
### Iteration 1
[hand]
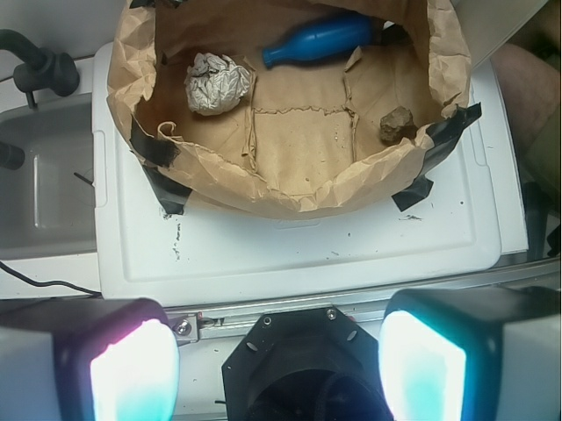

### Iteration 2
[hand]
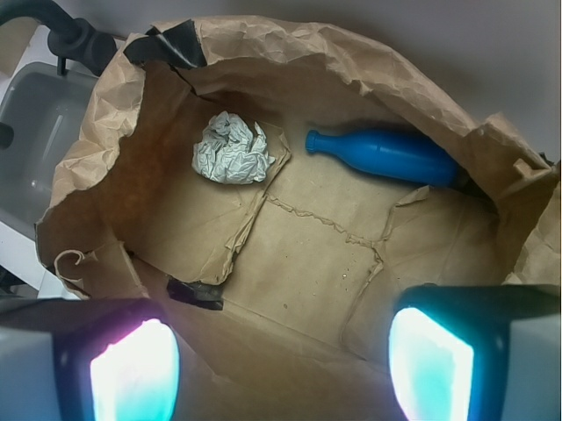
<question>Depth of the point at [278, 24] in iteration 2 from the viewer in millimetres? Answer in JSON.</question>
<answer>{"answer_mm": 139}</answer>
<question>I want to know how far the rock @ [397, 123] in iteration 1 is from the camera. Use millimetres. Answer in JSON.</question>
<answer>{"answer_mm": 269}</answer>
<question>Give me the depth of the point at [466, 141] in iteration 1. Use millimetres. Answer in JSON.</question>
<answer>{"answer_mm": 298}</answer>
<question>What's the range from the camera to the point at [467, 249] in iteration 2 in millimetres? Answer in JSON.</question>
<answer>{"answer_mm": 213}</answer>
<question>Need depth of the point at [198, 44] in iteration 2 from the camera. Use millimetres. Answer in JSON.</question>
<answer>{"answer_mm": 142}</answer>
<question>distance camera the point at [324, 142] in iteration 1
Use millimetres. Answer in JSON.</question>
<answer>{"answer_mm": 302}</answer>
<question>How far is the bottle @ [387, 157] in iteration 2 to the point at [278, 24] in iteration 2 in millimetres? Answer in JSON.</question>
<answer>{"answer_mm": 120}</answer>
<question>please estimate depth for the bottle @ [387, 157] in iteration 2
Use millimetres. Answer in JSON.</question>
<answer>{"answer_mm": 210}</answer>
